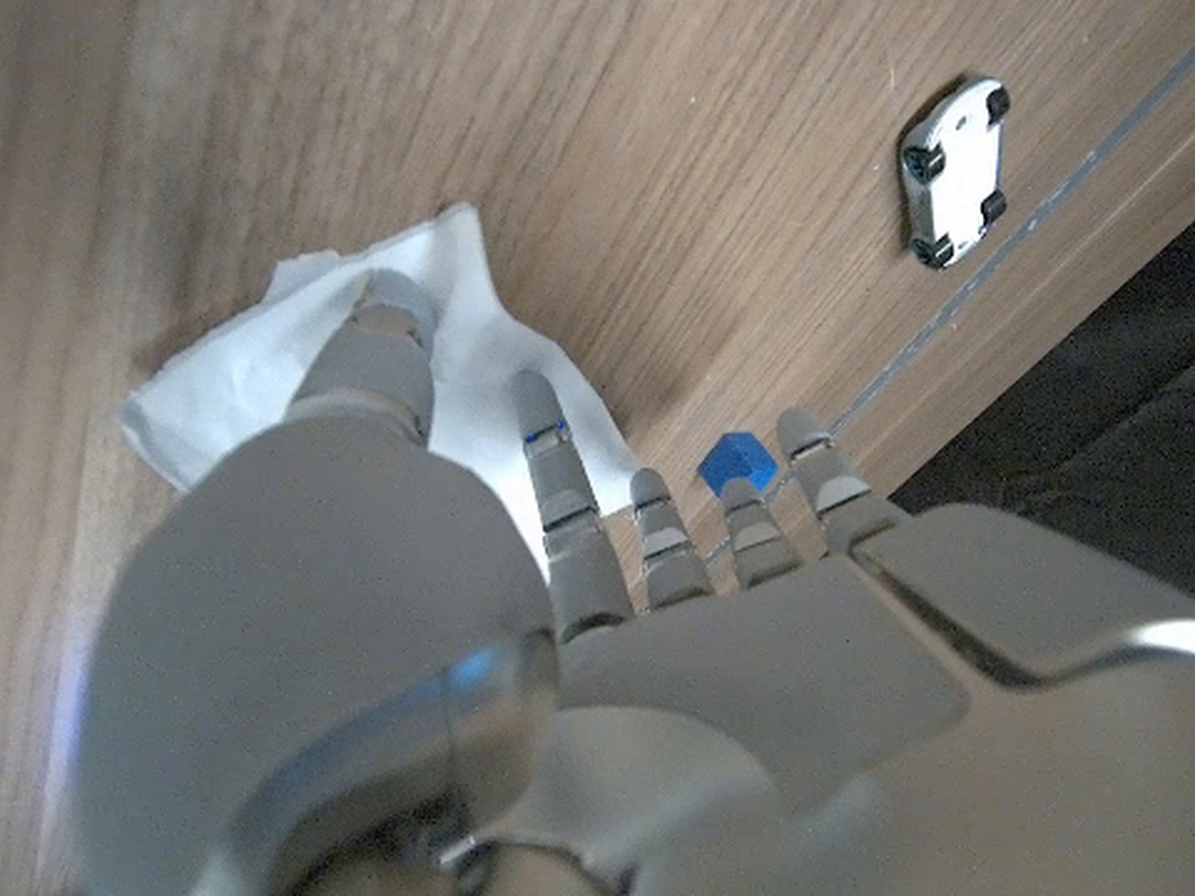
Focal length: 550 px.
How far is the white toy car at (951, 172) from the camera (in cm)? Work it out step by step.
Real span: about 5.8 cm
Edges: (947, 265), (956, 89)
Span in pixels = sqrt((956 - 947)^2 + (265 - 89)^2) = 176 px
Distance from the camera = focal length * real span / span in pixels = 550 * 5.8 / 176 = 18.1 cm
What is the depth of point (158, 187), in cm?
9.0
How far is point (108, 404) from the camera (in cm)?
10.7
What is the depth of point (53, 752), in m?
0.167
